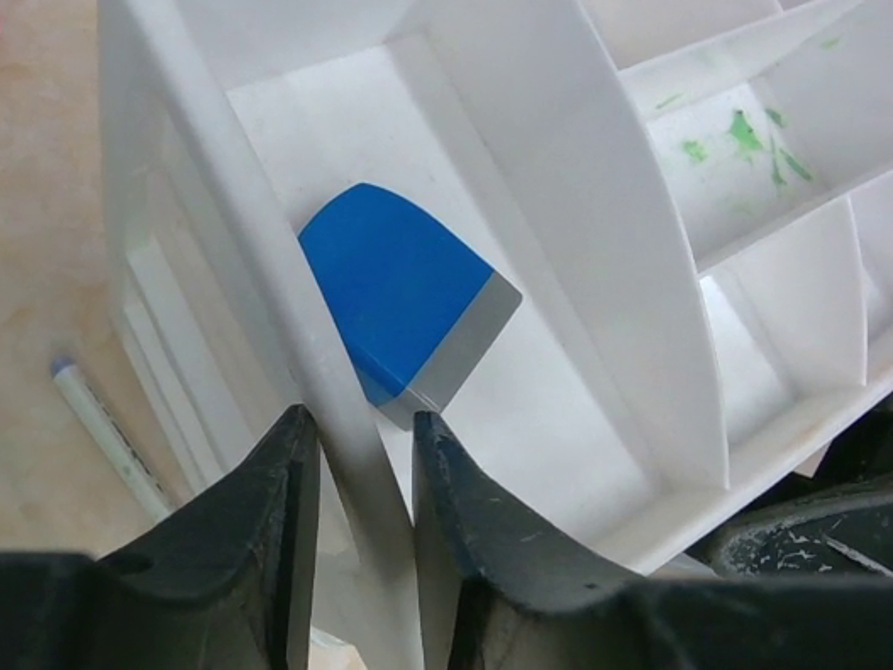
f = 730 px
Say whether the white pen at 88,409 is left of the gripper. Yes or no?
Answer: Yes
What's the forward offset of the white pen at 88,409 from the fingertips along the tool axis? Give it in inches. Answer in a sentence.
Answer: Only counting the approach direction, the white pen at 88,409 is forward of the fingertip plane by 4.6 in.
